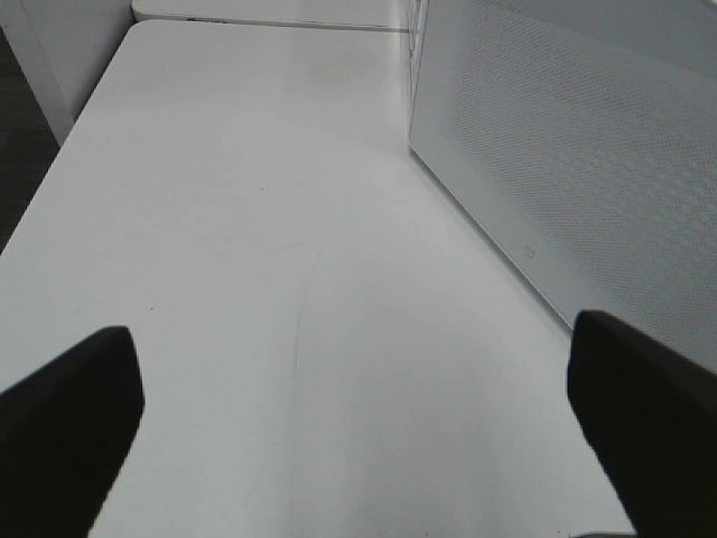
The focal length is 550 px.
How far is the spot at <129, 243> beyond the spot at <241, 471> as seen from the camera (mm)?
About 118 mm.
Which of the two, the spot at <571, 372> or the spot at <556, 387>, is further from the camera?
Looks like the spot at <556, 387>.
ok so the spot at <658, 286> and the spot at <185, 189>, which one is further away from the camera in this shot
The spot at <185, 189>, I'd say.
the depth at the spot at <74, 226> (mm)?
Somewhere near 481 mm.
